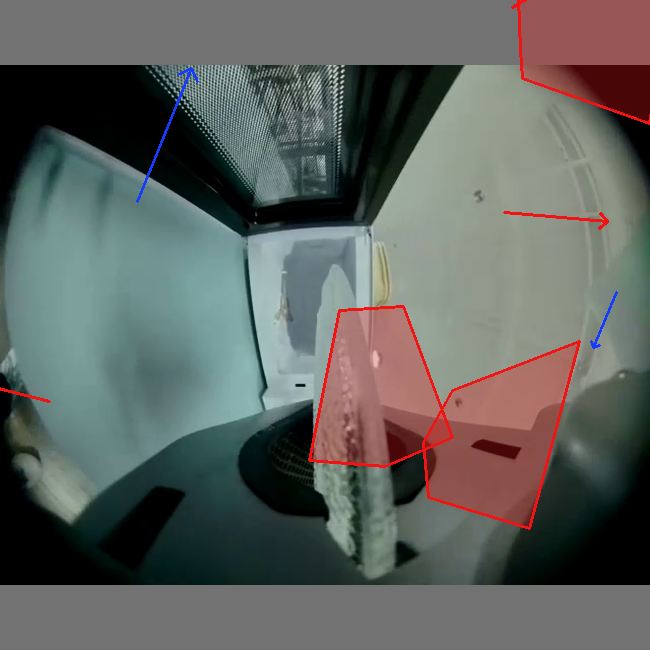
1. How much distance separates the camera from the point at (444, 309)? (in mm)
roughly 2657 mm
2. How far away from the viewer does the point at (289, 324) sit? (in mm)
roughly 489 mm
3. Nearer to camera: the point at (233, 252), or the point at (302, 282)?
the point at (233, 252)
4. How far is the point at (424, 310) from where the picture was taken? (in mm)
roughly 3238 mm
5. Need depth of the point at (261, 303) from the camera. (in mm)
roughly 298 mm
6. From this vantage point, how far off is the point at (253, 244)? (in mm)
roughly 267 mm
